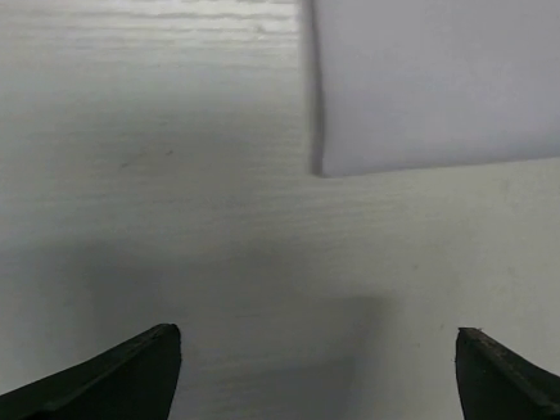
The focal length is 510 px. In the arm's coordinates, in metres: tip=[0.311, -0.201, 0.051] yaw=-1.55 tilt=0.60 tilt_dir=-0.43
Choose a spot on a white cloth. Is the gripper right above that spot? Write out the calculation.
White cloth: at (450, 64)
Where the gripper would land: (292, 296)
Error right in the image ≈ 0.053 m
Error up in the image ≈ 0.076 m
Image right, in the arm's axes = (cos(yaw), sin(yaw)) = (cos(-1.55), sin(-1.55)) = (0.021, -1.000)
Image up, in the arm's axes = (-sin(yaw), cos(yaw)) = (1.000, 0.021)
Move = error right * image right + error up * image up = 0.053 * (0.021, -1.000) + 0.076 * (1.000, 0.021) = (0.077, -0.051) m
New position = tip + move = (0.311, -0.201) + (0.077, -0.051) = (0.388, -0.252) m
Distance to move = sqrt(0.077^2 + (-0.051)^2) = 0.092 m
Lined up (within 0.02 m)? 0.092 >= 0.02, so no
